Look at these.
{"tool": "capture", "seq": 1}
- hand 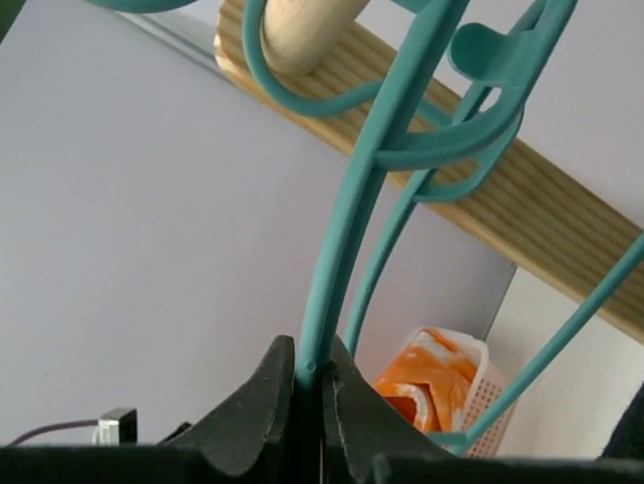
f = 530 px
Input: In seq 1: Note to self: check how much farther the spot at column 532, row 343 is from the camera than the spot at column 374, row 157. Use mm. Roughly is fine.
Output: About 724 mm
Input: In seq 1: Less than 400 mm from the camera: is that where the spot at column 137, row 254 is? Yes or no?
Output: No
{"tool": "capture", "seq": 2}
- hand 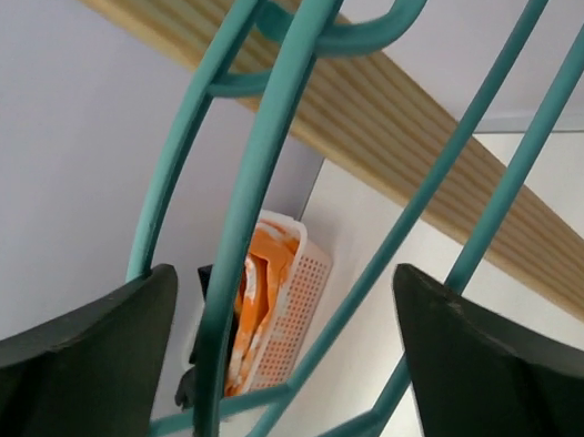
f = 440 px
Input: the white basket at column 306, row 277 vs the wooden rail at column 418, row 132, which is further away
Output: The white basket
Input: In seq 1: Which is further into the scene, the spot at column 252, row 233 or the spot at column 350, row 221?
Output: The spot at column 252, row 233
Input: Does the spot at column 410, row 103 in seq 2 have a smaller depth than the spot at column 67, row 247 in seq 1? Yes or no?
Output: Yes
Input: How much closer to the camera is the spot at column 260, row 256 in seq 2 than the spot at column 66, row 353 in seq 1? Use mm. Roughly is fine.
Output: 165 mm
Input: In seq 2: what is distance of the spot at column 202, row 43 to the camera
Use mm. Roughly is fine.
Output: About 132 mm
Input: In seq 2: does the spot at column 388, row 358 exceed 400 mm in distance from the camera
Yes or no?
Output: Yes
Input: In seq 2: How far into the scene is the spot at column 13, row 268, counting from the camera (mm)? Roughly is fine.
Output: About 716 mm
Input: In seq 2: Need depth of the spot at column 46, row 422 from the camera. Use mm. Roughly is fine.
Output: About 71 mm
